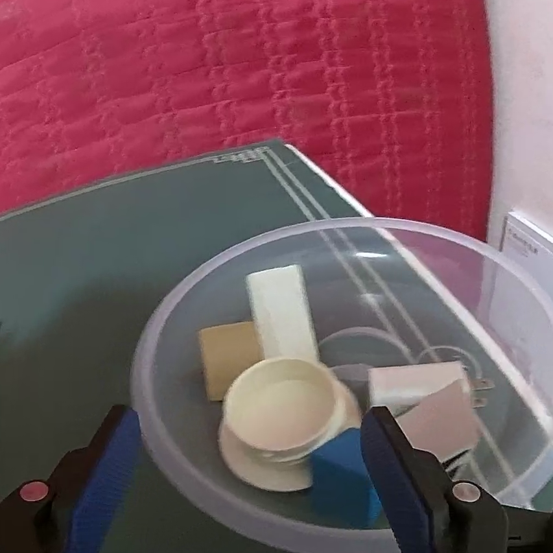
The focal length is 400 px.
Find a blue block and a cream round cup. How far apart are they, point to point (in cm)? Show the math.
Blue block: pixel (345, 496), depth ≈ 13.6 cm
Cream round cup: pixel (284, 406), depth ≈ 17.0 cm
Offset in the image plane ≈ 3.5 cm
Depth offset = 17.0 − 13.6 = 3.4 cm
Distance = √(offset in the image plane² + depth offset²) = √(3.5² + 3.4²) = 4.9 cm
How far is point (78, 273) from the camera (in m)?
0.362
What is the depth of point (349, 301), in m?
0.257
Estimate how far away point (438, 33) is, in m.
0.580
